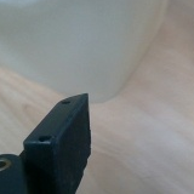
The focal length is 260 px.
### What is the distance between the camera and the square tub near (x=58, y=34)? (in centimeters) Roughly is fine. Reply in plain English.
From the lens, the square tub near (x=58, y=34) is about 16 centimetres away.

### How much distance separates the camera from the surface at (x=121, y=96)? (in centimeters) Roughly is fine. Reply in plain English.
The distance between the lens and the surface at (x=121, y=96) is 22 centimetres.

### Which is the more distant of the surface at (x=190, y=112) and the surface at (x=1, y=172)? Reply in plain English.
Between the surface at (x=190, y=112) and the surface at (x=1, y=172), the object deeper in the scene is the surface at (x=190, y=112).

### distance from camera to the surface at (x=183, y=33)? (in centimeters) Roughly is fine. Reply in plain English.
The surface at (x=183, y=33) appears at a camera distance of 26 centimetres.

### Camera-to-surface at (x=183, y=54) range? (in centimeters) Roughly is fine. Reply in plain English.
From the lens, the surface at (x=183, y=54) is about 24 centimetres away.

